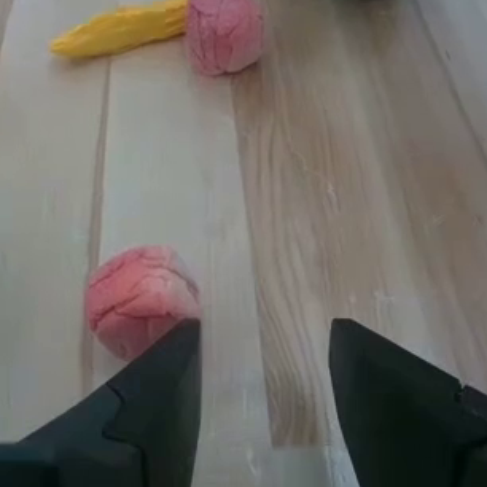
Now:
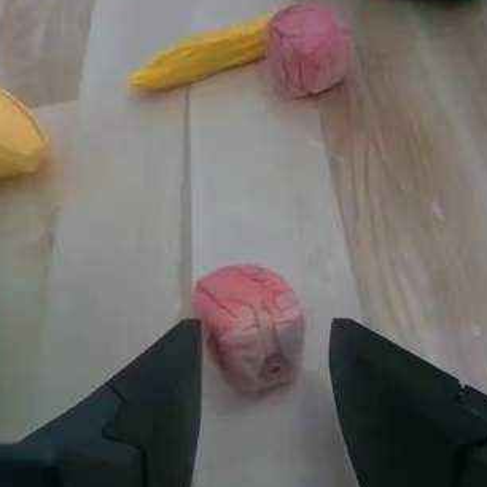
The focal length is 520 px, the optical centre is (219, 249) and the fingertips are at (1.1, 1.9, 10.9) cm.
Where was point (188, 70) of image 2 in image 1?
[111, 41]
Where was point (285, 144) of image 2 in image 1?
[198, 119]
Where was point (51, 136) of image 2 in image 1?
out of view
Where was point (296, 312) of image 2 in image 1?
[195, 283]
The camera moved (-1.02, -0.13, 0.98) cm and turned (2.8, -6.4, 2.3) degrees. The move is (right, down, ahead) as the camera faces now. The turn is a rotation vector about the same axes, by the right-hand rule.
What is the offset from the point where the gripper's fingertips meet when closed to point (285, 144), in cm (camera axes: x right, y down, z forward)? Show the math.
Same point in image 1: (198, 119)
Lens distortion: small
With the camera's turn undone = (198, 119) rotated by (-2.8, 6.4, -2.3) degrees = (251, 145)
Shift in x = 251 - 285 = -34 px
Pixels from centre = 251 - 219 = 32 px
Depth = (focal length * move right - pixels from centre * move ahead) / shift = (520 * (-1.02) - 32 * 0.98) / (-34) = (-530.4 - 31.36) / (-34) = -561.76 / (-34) = 16.5 cm
Right of the camera = (x - centre x) * depth / focal length = (285 - 219) * 16.5 / 520 = 2.1 cm
Down from the camera = (y - centre y) * depth / focal length = (144 - 249) * 16.5 / 520 = -3.3 cm
Offset = (right, down, depth) - fingertips = (2.1, -3.3, 16.5) - (1.1, 1.9, 10.9) = (1.0, -5.2, 5.6) cm
Would closing now pinch that exact spot? no
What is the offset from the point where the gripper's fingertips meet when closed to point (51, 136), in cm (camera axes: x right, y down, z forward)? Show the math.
Same point in image 1: out of view, so can't triangulate
Depth: about 18.8 cm
Right of the camera = (x - centre x) * depth / focal length = (51 - 219) * 18.8 / 520 = -6.1 cm
Down from the camera = (y - centre y) * depth / focal length = (136 - 249) * 18.8 / 520 = -4.1 cm
Offset = (right, down, depth) - fingertips = (-6.1, -4.1, 18.8) - (1.1, 1.9, 10.9) = (-7.2, -6.0, 7.9) cm
Would closing now pinch that exact spot? no
